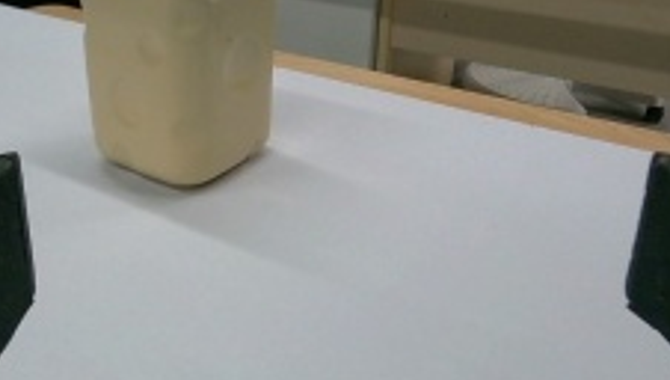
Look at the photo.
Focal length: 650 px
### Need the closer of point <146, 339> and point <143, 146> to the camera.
point <146, 339>

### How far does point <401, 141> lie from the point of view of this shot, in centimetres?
40.5 cm

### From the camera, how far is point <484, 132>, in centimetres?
42.4 cm

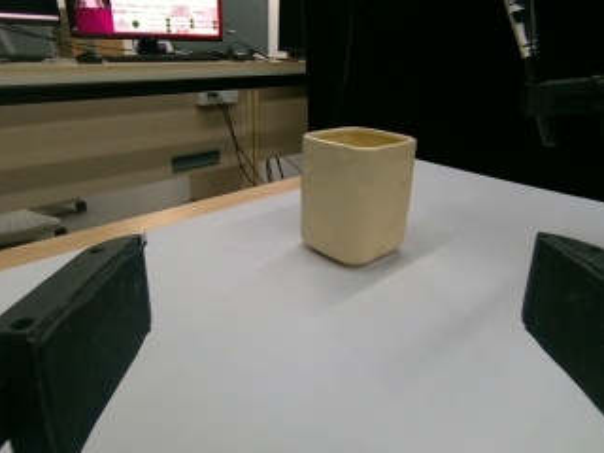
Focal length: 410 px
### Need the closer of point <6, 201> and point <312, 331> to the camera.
point <312, 331>

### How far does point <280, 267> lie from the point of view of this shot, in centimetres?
37.0 cm

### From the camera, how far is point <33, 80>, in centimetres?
111.2 cm

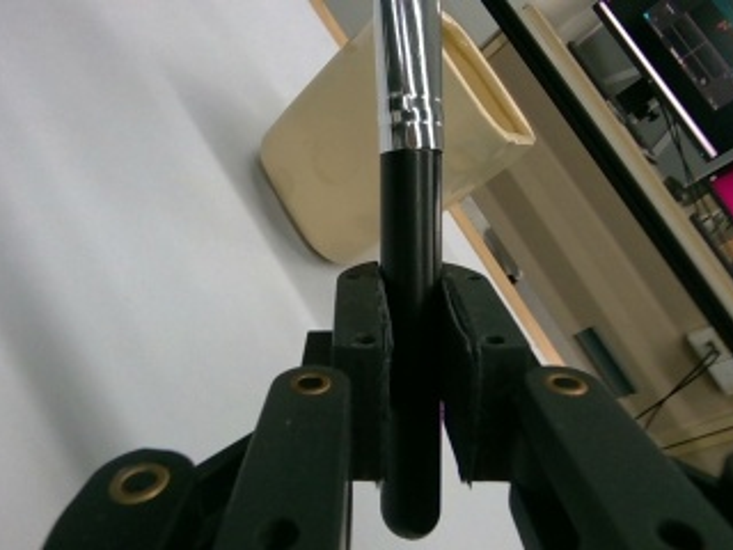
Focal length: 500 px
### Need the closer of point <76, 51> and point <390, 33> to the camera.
point <390, 33>

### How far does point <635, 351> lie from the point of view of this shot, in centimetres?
131.2 cm

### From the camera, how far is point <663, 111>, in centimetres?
169.9 cm

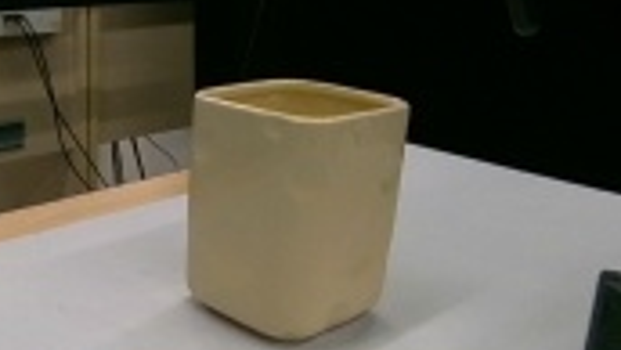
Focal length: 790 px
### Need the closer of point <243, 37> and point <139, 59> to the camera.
point <243, 37>

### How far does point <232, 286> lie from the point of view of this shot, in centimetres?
37.5 cm

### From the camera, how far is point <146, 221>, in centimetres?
51.7 cm

